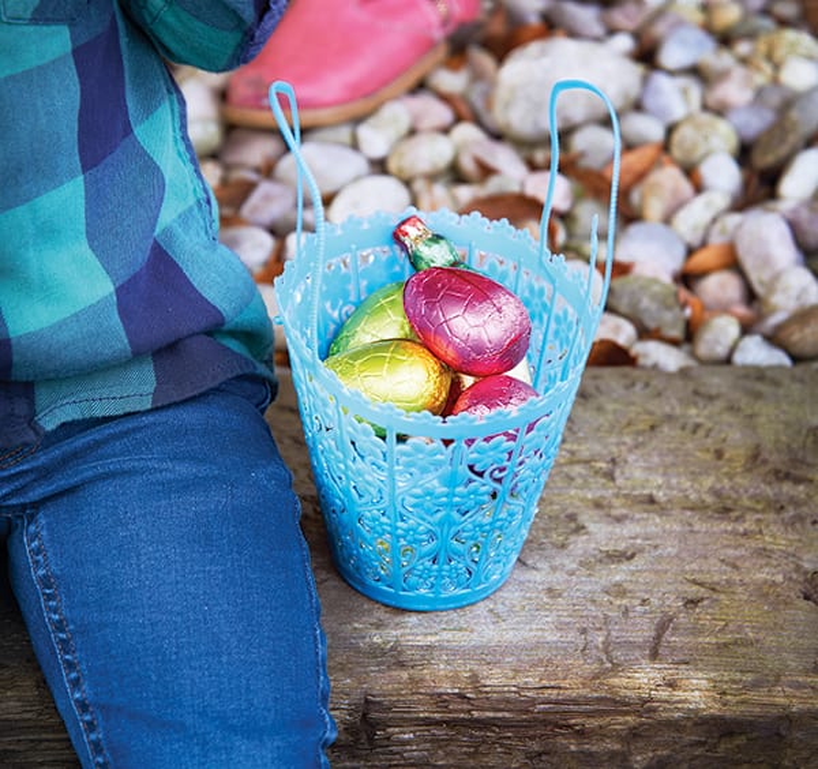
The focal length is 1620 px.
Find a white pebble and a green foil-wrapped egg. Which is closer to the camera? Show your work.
White pebble: pixel (758, 352), depth ≈ 88.0 cm
Green foil-wrapped egg: pixel (394, 374), depth ≈ 62.5 cm
Depths: 62.5 < 88.0
Closer: green foil-wrapped egg
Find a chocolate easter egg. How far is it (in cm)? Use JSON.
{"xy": [468, 319], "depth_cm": 62.6}
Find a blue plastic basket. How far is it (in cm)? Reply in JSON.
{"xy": [426, 461], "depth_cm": 60.5}
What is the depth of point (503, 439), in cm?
60.3
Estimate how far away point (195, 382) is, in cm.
64.4
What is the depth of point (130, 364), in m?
0.641
